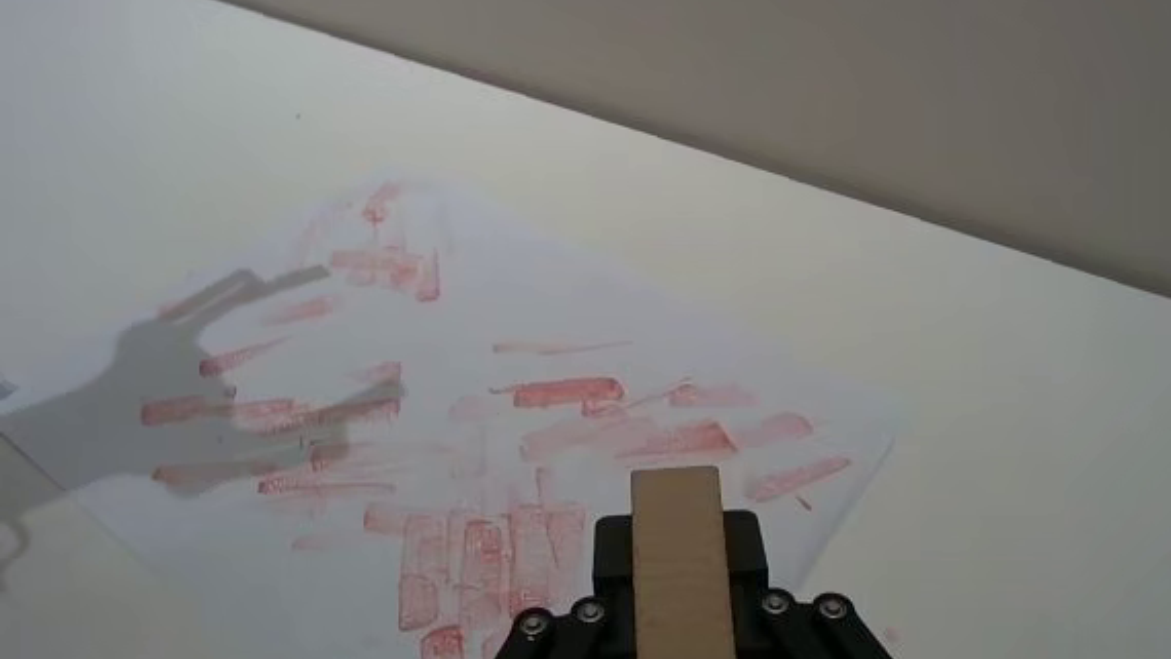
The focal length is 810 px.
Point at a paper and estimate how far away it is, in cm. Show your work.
Location: (366, 438)
Edge pixels: (258, 652), (606, 261)
Apparent span = sqrt((606 - 258)**2 + (652 - 261)**2) = 523 px
Actual span ~ 21.5 cm
Depth = focal length * actual span / apparent span = 810 * 21.5 / 523 = 33.3 cm
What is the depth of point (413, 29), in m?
0.531
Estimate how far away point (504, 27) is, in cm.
49.3
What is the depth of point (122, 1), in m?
0.593
